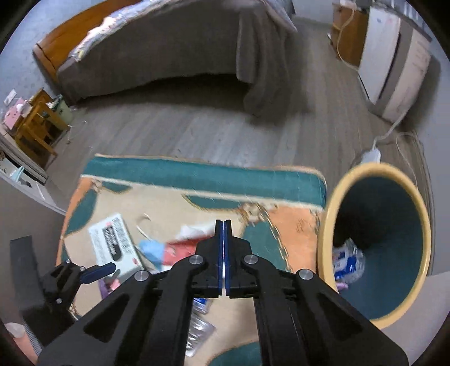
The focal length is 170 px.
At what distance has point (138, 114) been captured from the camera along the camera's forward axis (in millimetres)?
775

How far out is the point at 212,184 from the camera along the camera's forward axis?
0.251 m

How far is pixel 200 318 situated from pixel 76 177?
934mm

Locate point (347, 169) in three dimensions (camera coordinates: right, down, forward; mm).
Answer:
(421, -52, 476)

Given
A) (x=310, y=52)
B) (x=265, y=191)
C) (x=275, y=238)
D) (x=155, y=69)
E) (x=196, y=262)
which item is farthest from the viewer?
(x=310, y=52)

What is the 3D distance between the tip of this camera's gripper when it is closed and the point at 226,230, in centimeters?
2.4

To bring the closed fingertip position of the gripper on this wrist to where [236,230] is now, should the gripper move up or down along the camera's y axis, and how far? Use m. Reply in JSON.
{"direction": "down", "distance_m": 0.024}

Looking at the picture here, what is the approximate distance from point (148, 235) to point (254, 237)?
158 mm

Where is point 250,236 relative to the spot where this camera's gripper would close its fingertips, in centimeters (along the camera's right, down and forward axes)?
(3.4, 3.0, 8.5)

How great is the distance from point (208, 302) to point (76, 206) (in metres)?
0.355

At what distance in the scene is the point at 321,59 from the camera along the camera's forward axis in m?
0.837

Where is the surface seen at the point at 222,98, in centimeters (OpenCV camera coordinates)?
(-0.2, -38.3, 70.9)

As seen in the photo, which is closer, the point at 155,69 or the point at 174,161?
the point at 174,161

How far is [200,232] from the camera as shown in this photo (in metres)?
0.200

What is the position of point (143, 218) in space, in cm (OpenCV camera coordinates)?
(-12.8, 5.4, 25.7)

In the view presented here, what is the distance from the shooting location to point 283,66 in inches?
21.43

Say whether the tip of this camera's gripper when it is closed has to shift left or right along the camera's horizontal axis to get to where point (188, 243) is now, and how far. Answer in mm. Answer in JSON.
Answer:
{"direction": "left", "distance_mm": 41}

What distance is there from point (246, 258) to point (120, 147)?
80.7 cm

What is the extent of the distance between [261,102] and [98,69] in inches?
41.37

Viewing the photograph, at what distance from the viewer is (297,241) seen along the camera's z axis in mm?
199

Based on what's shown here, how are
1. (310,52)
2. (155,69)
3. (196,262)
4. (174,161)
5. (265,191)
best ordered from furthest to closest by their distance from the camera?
1. (310,52)
2. (155,69)
3. (174,161)
4. (265,191)
5. (196,262)

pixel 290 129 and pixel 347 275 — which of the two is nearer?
pixel 347 275

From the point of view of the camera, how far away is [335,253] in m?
0.316

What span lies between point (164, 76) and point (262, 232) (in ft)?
2.609

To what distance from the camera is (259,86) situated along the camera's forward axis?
546 mm

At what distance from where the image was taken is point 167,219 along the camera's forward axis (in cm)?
24.9

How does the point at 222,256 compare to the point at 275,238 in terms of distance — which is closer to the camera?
the point at 222,256
